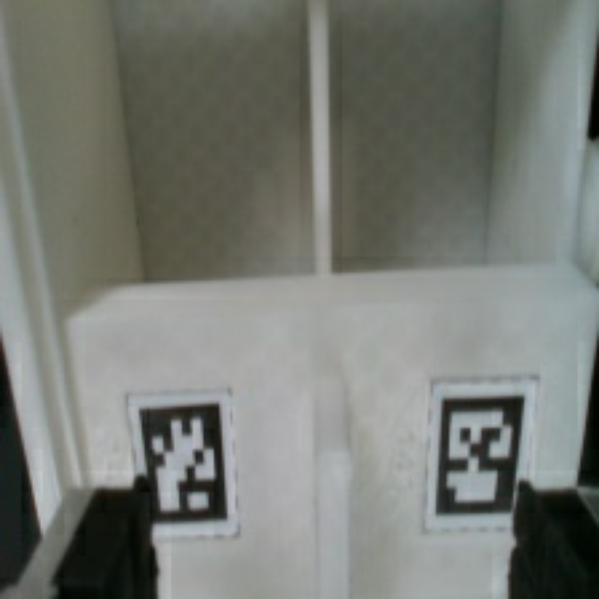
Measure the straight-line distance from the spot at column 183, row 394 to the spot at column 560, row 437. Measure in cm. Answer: 9.0 centimeters.
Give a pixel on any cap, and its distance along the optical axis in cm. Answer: I'd need a view that shows the cap, and this one doesn't.
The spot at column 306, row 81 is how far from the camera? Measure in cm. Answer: 13.6 centimeters.
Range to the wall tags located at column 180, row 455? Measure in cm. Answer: 10.2 centimeters.
